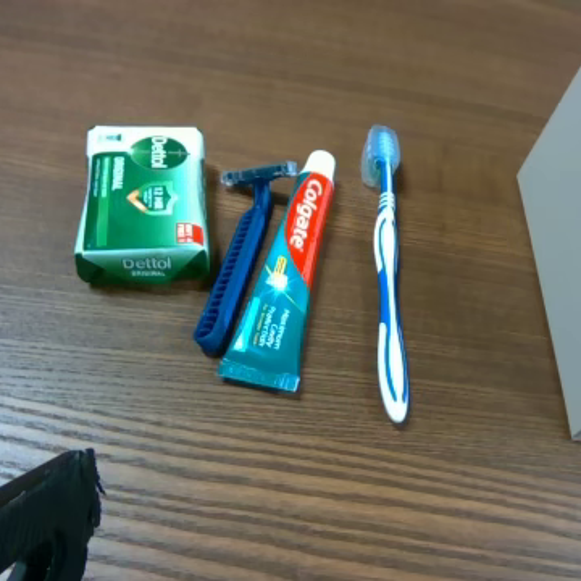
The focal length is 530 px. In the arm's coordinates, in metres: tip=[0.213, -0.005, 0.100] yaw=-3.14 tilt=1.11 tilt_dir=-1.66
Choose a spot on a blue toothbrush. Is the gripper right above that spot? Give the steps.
Blue toothbrush: pixel (388, 275)
Spot straight below the gripper: (286, 579)
Offset right in the image ≈ 0.038 m
Offset up in the image ≈ 0.137 m
Image right, in the arm's axes = (cos(yaw), sin(yaw)) = (cos(-3.14), sin(-3.14)) = (-1.000, -0.002)
Image up, in the arm's axes = (-sin(yaw), cos(yaw)) = (0.002, -1.000)
Move = offset right × image right + offset up × image up = 0.038 × (-1.000, -0.002) + 0.137 × (0.002, -1.000) = (-0.038, -0.137) m
Target = tip + move = (0.213, -0.005) + (-0.038, -0.137) = (0.175, -0.142) m
Distance to move = √((-0.038)² + (-0.137)²) = 0.142 m
Lined up (within 0.02 m)? 0.142 ≥ 0.02, so no
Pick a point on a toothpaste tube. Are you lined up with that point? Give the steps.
Toothpaste tube: pixel (281, 275)
Spot straight below the gripper: (286, 579)
Offset right in the image ≈ -0.015 m
Offset up in the image ≈ 0.126 m
Image right, in the arm's axes = (cos(yaw), sin(yaw)) = (cos(-3.14), sin(-3.14)) = (-1.000, -0.002)
Image up, in the arm's axes = (-sin(yaw), cos(yaw)) = (0.002, -1.000)
Move = offset right × image right + offset up × image up = -0.015 × (-1.000, -0.002) + 0.126 × (0.002, -1.000) = (0.015, -0.126) m
Target = tip + move = (0.213, -0.005) + (0.015, -0.126) = (0.228, -0.131) m
Distance to move = √(0.015² + (-0.126)²) = 0.127 m
Lined up (within 0.02 m)? 0.127 ≥ 0.02, so no
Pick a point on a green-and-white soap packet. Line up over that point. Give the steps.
Green-and-white soap packet: pixel (142, 205)
Spot straight below the gripper: (286, 579)
Offset right in the image ≈ -0.082 m
Offset up in the image ≈ 0.146 m
Image right, in the arm's axes = (cos(yaw), sin(yaw)) = (cos(-3.14), sin(-3.14)) = (-1.000, -0.002)
Image up, in the arm's axes = (-sin(yaw), cos(yaw)) = (0.002, -1.000)
Move = offset right × image right + offset up × image up = -0.082 × (-1.000, -0.002) + 0.146 × (0.002, -1.000) = (0.082, -0.146) m
Target = tip + move = (0.213, -0.005) + (0.082, -0.146) = (0.295, -0.151) m
Distance to move = √(0.082² + (-0.146)²) = 0.167 m
Lined up before the move (within 0.02 m)? 0.167 ≥ 0.02, so no
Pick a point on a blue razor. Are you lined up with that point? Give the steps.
Blue razor: pixel (234, 265)
Spot straight below the gripper: (286, 579)
Offset right in the image ≈ -0.037 m
Offset up in the image ≈ 0.131 m
Image right, in the arm's axes = (cos(yaw), sin(yaw)) = (cos(-3.14), sin(-3.14)) = (-1.000, -0.002)
Image up, in the arm's axes = (-sin(yaw), cos(yaw)) = (0.002, -1.000)
Move = offset right × image right + offset up × image up = -0.037 × (-1.000, -0.002) + 0.131 × (0.002, -1.000) = (0.037, -0.131) m
Target = tip + move = (0.213, -0.005) + (0.037, -0.131) = (0.250, -0.136) m
Distance to move = √(0.037² + (-0.131)²) = 0.136 m
Lined up (within 0.02 m)? 0.136 ≥ 0.02, so no
